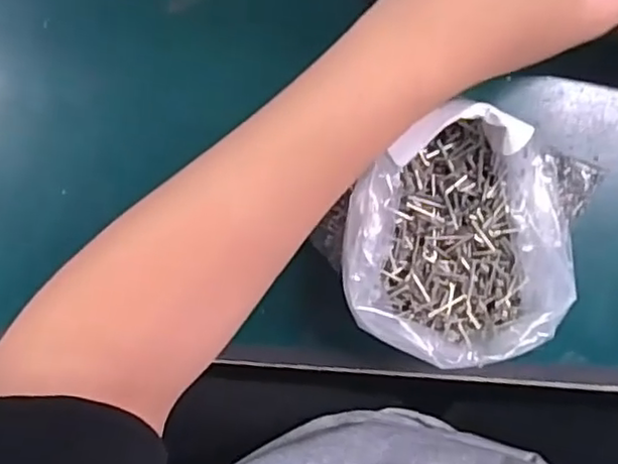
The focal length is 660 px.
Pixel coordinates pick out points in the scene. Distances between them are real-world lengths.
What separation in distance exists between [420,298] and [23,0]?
266mm

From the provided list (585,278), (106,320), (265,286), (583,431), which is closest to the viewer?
(106,320)

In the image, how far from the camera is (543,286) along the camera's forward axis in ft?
0.963

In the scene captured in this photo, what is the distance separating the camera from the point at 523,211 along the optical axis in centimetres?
29.0

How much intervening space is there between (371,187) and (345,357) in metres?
0.103

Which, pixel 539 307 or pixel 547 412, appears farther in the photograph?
pixel 547 412

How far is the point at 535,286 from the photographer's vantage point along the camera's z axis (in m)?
0.297

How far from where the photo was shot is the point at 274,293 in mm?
342

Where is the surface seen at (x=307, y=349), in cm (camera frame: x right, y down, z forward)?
(-0.1, 6.2, 34.7)

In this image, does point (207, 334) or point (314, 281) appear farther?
point (314, 281)

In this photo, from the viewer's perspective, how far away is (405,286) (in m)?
0.302

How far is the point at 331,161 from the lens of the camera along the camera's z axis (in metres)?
0.269

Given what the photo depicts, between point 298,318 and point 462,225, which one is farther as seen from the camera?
point 298,318

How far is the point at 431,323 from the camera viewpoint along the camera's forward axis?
0.304 metres

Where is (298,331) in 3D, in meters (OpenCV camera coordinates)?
(-0.005, 0.052, 0.346)

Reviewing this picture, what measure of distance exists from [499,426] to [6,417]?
16.52 inches

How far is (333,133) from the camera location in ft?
0.854

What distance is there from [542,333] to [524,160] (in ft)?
0.255

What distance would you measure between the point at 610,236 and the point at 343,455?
18.6 centimetres

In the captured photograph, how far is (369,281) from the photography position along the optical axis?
289 mm

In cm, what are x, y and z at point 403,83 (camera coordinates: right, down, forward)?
(3.6, -5.6, 25.0)

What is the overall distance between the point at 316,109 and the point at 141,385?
136 mm

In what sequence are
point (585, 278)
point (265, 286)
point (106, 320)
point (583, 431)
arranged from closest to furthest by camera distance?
1. point (106, 320)
2. point (265, 286)
3. point (585, 278)
4. point (583, 431)
